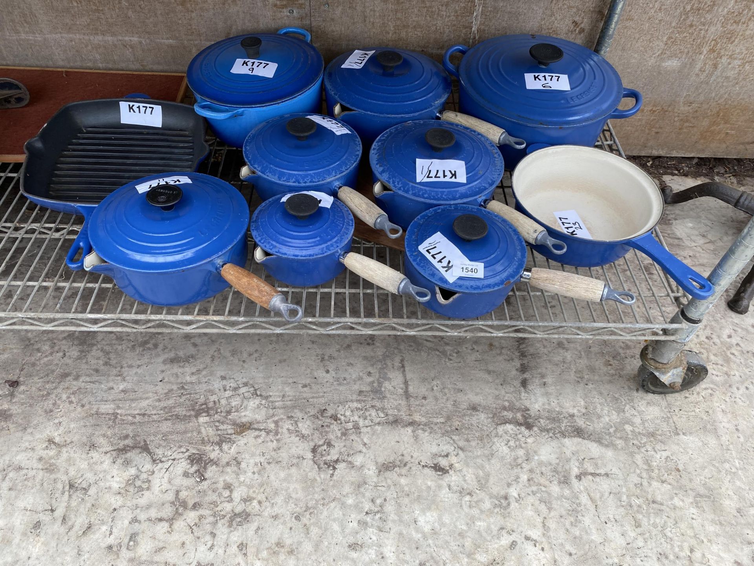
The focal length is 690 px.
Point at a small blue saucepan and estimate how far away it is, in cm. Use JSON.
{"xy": [482, 263], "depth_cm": 94.8}
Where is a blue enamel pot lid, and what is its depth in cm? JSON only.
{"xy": [535, 102], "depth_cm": 109.7}
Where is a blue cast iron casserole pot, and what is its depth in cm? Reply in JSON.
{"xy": [255, 80], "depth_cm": 111.0}
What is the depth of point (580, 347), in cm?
125.6
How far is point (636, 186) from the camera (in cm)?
111.1
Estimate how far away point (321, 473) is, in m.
1.089
